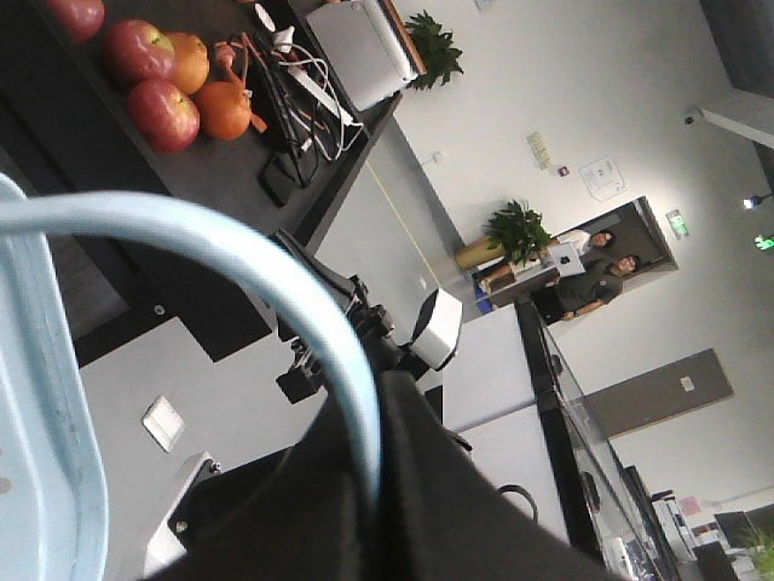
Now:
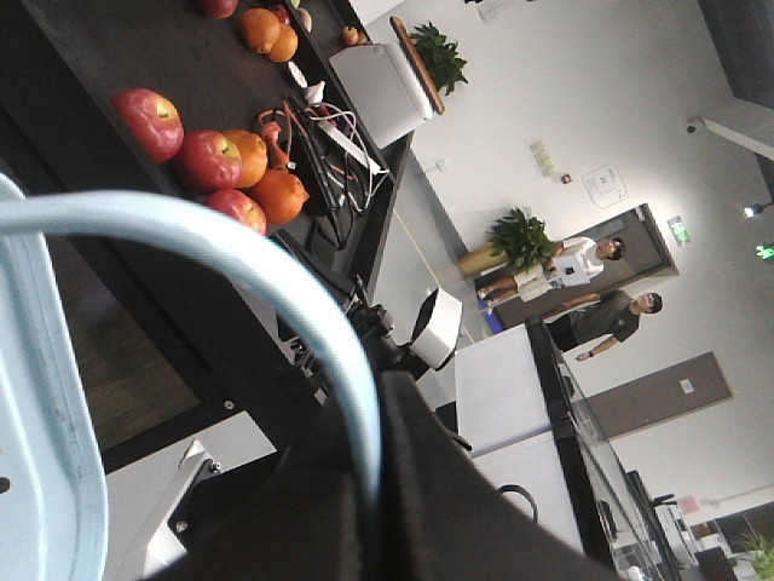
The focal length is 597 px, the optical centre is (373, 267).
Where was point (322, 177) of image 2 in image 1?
[282, 110]
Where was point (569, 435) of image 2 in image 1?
[553, 407]
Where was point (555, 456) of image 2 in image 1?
[539, 429]
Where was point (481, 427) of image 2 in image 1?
[466, 405]
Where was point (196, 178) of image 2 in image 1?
[122, 67]
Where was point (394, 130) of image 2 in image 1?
[373, 89]
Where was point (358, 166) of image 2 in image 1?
[330, 116]
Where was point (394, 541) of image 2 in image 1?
on the gripper
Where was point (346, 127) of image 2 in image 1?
[317, 75]
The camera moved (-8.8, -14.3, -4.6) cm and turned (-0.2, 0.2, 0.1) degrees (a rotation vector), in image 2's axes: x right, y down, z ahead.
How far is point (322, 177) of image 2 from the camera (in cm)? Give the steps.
Same point in image 1: (282, 110)
Lens distortion: small
With the camera's turn undone = (282, 110) rotated by (0.2, -0.2, -0.1) degrees = (280, 108)
Disparity in y = 108 − 177 = -69 px
Pixels from centre = 108 − 267 = -159 px
Depth = (focal length × move down − pixels from centre × move ahead) ÷ disparity = (597 × (-14.3) − (-159) × (-4.6)) ÷ (-69) = (-8537.1 − 731.4) ÷ (-69) = -9268.5 ÷ (-69) = 134.3 cm
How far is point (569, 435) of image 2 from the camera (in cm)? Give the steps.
Same point in image 1: (553, 407)
Lens distortion: small
With the camera's turn undone = (553, 407) rotated by (0.2, -0.2, -0.1) degrees = (551, 404)
Disparity in y = 404 − 435 = -31 px
Pixels from centre = 404 − 267 = 137 px
Depth = (focal length × move down − pixels from centre × move ahead) ÷ disparity = (597 × (-14.3) − 137 × (-4.6)) ÷ (-31) = (-8537.1 − (-630.2)) ÷ (-31) = -7906.9 ÷ (-31) = 255.1 cm
